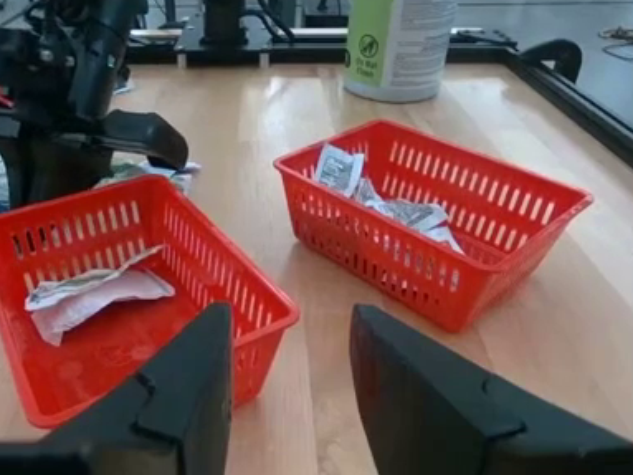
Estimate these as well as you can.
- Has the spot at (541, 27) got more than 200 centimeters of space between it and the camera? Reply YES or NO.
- YES.
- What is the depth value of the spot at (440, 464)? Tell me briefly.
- Maybe 7.2 centimeters.
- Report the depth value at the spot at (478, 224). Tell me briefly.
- 36.7 centimeters from the camera.
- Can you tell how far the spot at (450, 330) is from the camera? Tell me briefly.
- Estimated at 30.0 centimeters.
